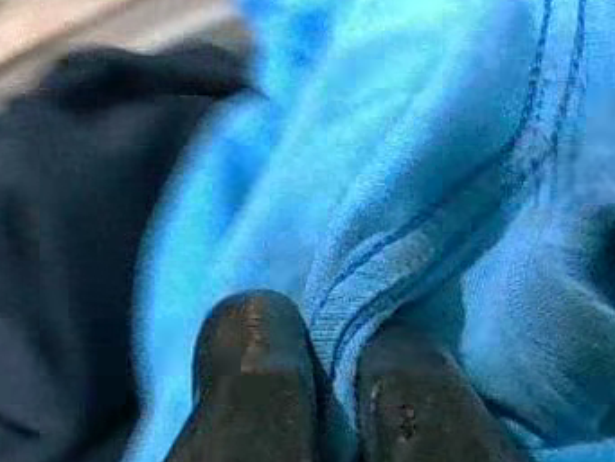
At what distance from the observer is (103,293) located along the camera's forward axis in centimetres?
15.2

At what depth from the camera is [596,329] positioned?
3.36 inches

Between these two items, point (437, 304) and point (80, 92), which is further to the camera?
point (80, 92)

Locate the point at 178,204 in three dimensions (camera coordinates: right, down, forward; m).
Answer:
(-0.027, -0.005, 0.151)

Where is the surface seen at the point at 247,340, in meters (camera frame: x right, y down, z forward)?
(-0.007, 0.012, 0.080)

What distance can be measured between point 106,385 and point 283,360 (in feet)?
0.284

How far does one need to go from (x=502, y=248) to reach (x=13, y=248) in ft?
0.327

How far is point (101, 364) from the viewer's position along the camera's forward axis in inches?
5.86

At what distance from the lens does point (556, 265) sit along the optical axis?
0.301ft

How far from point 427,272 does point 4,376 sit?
105 mm

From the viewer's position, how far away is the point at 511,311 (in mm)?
90

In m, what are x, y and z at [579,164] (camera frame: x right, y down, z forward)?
(0.037, -0.009, 0.101)

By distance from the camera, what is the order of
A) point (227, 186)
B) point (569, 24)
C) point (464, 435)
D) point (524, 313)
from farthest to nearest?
1. point (227, 186)
2. point (569, 24)
3. point (524, 313)
4. point (464, 435)

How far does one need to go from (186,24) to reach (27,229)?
0.635 metres

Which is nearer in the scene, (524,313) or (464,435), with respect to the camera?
(464,435)

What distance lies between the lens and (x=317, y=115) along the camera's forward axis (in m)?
0.120

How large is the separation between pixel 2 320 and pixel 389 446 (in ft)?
0.361

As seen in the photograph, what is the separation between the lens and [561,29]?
0.109 m

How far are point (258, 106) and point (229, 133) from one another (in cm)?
1.3

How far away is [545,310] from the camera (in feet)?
0.289

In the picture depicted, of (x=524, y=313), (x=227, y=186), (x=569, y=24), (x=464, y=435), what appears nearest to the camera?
(x=464, y=435)

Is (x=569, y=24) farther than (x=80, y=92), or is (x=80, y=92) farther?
(x=80, y=92)

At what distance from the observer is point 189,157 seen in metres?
0.173
